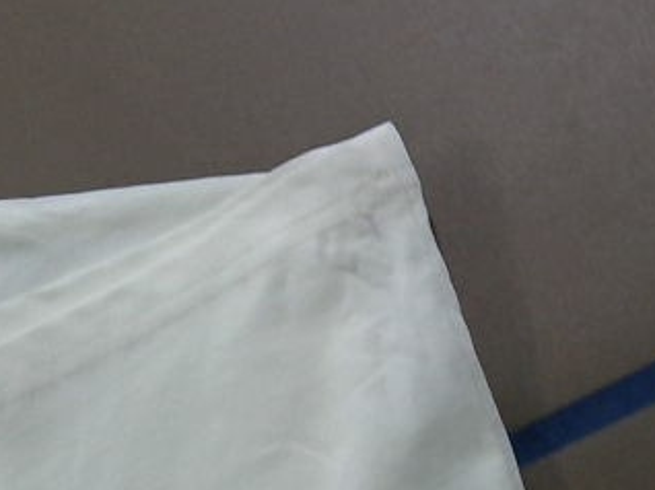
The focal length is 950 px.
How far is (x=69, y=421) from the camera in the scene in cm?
29.2

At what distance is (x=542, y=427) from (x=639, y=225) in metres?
0.06

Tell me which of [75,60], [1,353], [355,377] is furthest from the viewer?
[75,60]

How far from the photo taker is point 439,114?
0.28m

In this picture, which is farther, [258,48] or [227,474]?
[258,48]

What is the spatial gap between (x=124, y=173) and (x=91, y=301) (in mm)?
42

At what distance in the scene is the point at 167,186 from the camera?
0.30 metres

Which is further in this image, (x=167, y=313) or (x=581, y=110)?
(x=167, y=313)

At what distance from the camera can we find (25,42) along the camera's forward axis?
1.109 feet

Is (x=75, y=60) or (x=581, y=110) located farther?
(x=75, y=60)

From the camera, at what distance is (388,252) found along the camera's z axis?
0.27 m

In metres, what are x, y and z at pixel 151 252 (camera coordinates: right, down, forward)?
(-0.053, 0.003, 0.298)

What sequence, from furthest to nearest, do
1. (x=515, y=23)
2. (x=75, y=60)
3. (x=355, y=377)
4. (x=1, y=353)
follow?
(x=75, y=60)
(x=1, y=353)
(x=515, y=23)
(x=355, y=377)

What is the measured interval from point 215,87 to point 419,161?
0.07 m

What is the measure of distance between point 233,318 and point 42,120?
0.10 metres

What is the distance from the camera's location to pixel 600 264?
0.834ft

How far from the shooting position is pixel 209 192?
29.6 centimetres

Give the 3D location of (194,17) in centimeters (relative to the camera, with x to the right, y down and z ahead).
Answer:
(-4.2, -7.2, 31.8)

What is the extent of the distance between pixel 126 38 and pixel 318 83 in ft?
0.23

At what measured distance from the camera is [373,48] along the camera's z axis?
295 millimetres

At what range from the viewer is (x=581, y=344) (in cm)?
25.0

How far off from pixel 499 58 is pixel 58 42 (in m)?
0.15

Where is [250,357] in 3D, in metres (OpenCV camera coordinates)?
(-0.022, 0.032, 0.275)
